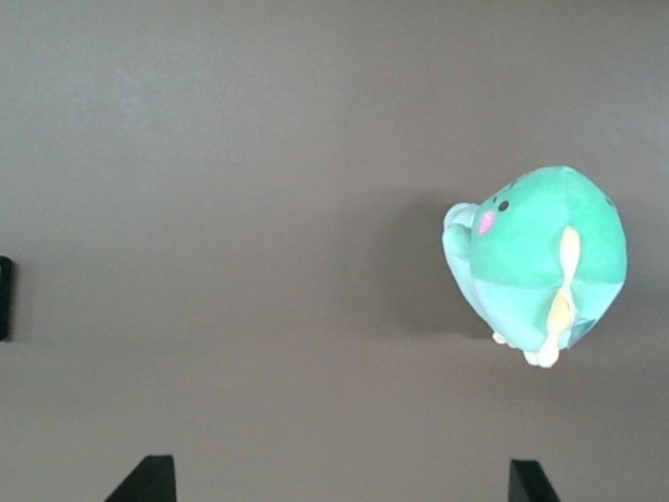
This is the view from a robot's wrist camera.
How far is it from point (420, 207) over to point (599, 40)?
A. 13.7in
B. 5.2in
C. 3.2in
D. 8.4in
D.
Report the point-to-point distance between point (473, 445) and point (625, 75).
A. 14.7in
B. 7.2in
A.
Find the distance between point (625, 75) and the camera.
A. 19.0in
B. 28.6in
A.
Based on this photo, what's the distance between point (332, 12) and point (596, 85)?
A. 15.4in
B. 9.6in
B.
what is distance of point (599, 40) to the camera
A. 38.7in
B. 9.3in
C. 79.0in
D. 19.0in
D.
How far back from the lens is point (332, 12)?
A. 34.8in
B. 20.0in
B.
